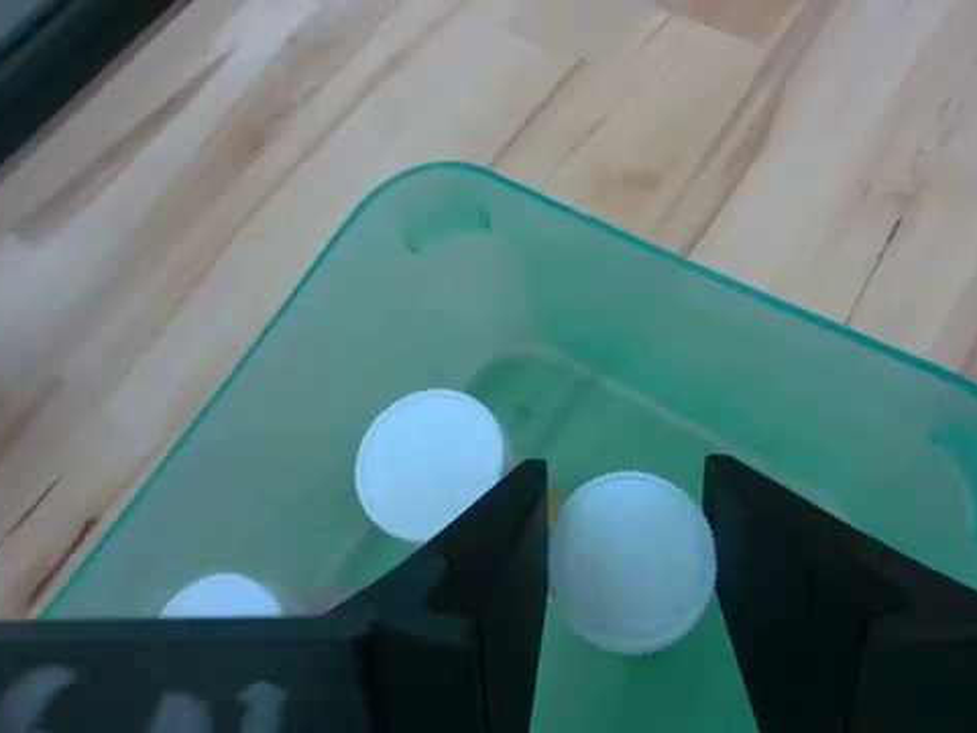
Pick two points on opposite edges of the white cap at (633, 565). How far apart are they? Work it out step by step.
Real size ≈ 2.6 cm
Edge pixels: (633, 473), (633, 654)
Apparent size = 654 − 473 = 181 px
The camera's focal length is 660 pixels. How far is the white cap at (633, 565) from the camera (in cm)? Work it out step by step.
Distance from the camera = focal length × real size / apparent size = 660 × 2.6 / 181 = 9.5 cm
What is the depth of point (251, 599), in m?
0.11
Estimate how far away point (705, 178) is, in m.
0.20
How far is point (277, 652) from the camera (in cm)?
3.5
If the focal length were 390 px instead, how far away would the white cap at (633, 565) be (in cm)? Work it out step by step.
Distance from the camera = focal length × real size / apparent size = 390 × 2.6 / 181 = 5.6 cm
